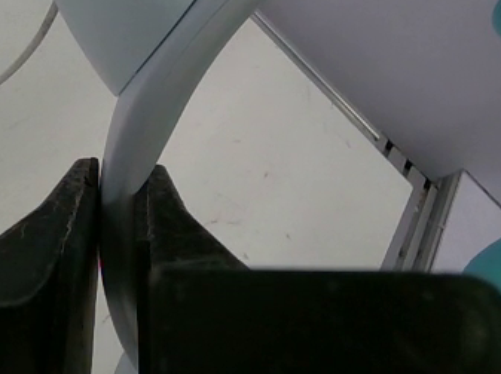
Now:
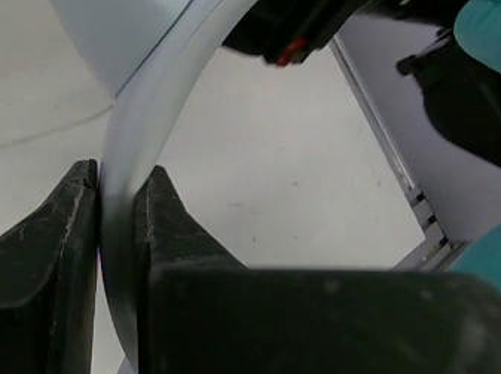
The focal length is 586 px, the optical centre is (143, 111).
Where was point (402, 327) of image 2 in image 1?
on the gripper
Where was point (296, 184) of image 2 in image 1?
[268, 175]
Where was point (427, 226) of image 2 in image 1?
[407, 172]
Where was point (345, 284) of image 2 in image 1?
on the gripper
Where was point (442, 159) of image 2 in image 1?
[399, 98]
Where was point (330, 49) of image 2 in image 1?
[249, 16]
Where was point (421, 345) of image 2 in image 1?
on the gripper
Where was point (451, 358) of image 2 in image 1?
on the gripper
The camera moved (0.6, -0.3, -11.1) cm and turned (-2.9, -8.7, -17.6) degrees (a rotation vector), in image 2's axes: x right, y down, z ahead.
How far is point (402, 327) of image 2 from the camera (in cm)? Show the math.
Same point in image 1: it moves with the camera, so can't triangulate
Depth by eye ≈ 3.2 cm
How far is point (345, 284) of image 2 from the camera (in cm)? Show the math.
Same point in image 1: it moves with the camera, so can't triangulate
Depth by eye ≈ 3.4 cm
